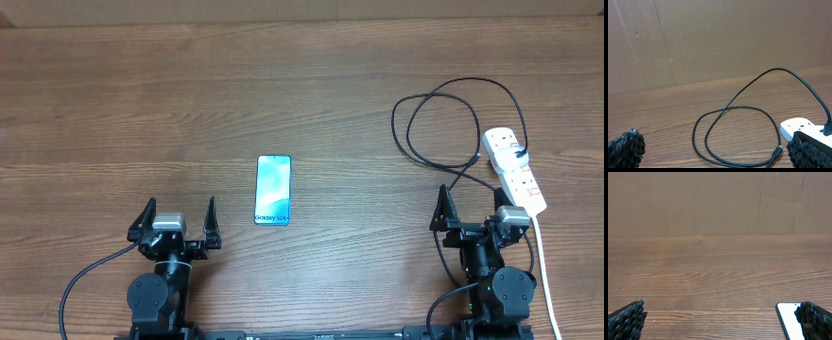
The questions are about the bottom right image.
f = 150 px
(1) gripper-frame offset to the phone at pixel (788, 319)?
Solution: 13 centimeters to the right, 15 centimeters down and 13 centimeters forward in the gripper frame.
